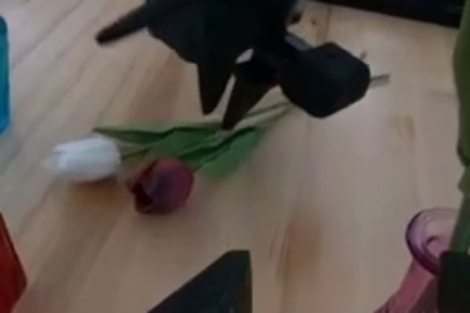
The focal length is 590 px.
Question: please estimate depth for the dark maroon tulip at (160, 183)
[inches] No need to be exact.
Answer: 15 inches

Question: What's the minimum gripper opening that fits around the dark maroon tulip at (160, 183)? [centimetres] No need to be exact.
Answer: 4 centimetres

